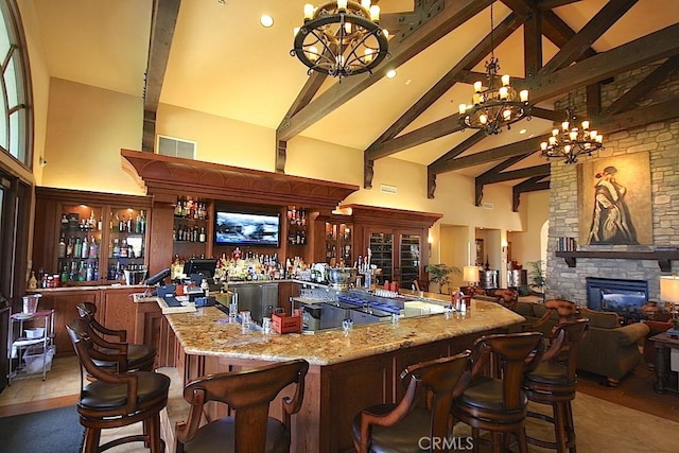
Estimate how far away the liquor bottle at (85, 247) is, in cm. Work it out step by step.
Opposite edges: (86, 235), (84, 258)
Actual size ≈ 38.2 cm
Size in pixels = √((86 - 84)² + (258 - 235)²) = 23 px
Focal length ≈ 350 px
Depth = focal length × actual size / size in pixels = 350 × 38.2 / 23 = 581.3 cm
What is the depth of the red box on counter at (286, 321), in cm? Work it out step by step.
Opposite edges: (271, 321), (302, 321)
Actual size ≈ 20.6 cm
Size in pixels = 302 - 271 = 31 px
Depth = focal length × actual size / size in pixels = 350 × 20.6 / 31 = 232.6 cm
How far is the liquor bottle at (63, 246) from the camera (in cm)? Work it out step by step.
Opposite edges: (62, 233), (62, 257)
Actual size ≈ 38.6 cm
Size in pixels = 257 - 233 = 24 px
Depth = focal length × actual size / size in pixels = 350 × 38.6 / 24 = 562.9 cm
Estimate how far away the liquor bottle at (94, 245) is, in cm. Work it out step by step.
Opposite edges: (94, 235), (92, 258)
Actual size ≈ 38.8 cm
Size in pixels = √((94 - 92)² + (258 - 235)²) = 23 px
Depth = focal length × actual size / size in pixels = 350 × 38.8 / 23 = 590.4 cm
